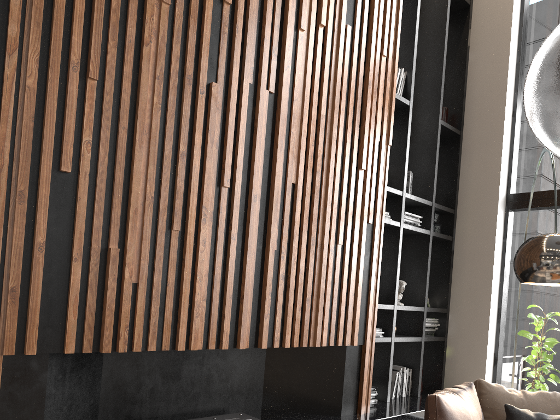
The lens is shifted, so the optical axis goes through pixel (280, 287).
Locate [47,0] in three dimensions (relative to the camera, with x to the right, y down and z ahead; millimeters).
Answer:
(-1032, -1275, 2122)

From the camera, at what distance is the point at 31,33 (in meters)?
2.07

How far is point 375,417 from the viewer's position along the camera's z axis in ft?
12.2

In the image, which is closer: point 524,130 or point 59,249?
point 59,249

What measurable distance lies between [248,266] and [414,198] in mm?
2205

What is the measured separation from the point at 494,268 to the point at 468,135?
1412mm

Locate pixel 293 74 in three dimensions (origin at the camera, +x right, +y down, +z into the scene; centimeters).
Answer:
(9, -140, 313)

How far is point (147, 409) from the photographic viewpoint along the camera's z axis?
3036mm

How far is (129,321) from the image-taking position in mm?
2452

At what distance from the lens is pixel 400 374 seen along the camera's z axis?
4538 millimetres

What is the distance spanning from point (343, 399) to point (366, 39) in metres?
2.74

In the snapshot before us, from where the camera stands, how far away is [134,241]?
7.93 ft

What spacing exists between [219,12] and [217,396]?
95.7 inches

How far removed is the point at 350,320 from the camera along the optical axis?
362cm

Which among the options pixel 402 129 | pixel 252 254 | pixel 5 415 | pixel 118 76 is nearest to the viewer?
pixel 5 415

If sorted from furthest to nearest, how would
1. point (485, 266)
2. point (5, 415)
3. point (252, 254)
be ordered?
point (485, 266)
point (252, 254)
point (5, 415)

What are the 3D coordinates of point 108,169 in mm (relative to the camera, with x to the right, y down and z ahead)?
(-841, -578, 2340)

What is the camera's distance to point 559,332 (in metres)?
4.43

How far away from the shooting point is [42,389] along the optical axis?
2203 millimetres

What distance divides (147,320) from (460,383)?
11.5ft

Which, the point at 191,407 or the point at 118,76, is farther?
the point at 191,407

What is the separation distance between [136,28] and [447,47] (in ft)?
12.8

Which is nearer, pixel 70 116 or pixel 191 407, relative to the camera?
pixel 70 116
